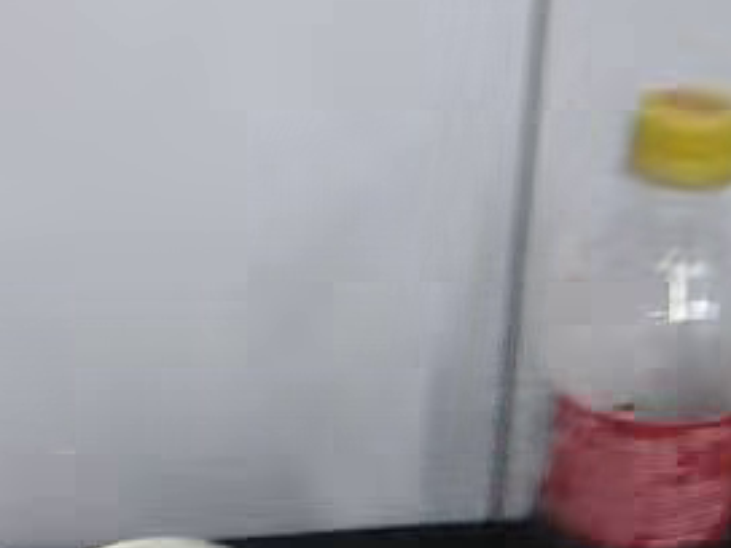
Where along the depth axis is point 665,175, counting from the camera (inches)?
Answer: Around 14.9 in.
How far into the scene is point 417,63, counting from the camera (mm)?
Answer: Around 500 mm.
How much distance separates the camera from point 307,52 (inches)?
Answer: Around 19.3 in.
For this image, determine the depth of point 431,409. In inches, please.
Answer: Around 22.1 in.
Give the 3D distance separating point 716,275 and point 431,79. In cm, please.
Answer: Around 15.5 cm.
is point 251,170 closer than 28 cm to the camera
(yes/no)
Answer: No.
